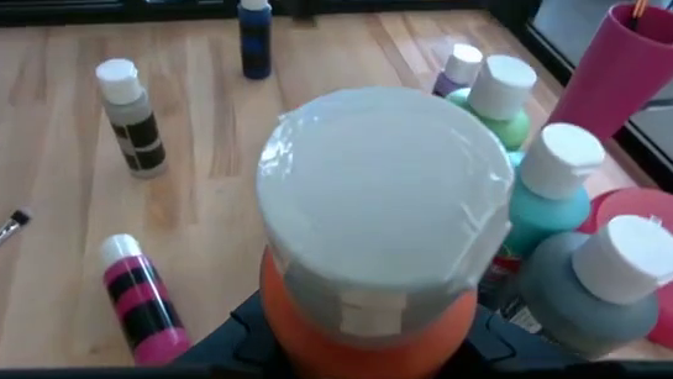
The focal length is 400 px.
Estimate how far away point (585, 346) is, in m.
0.158
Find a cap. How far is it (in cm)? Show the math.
Position in the image: (631, 257)
Opposite edges: (590, 292), (666, 230)
Size in pixels = √((666 − 590)² + (292 − 230)²) = 98 px
True size ≈ 3.4 cm
Distance = focal length × true size ÷ size in pixels = 400 × 3.4 ÷ 98 = 13.9 cm
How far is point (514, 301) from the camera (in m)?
0.179
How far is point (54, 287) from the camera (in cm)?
28.6
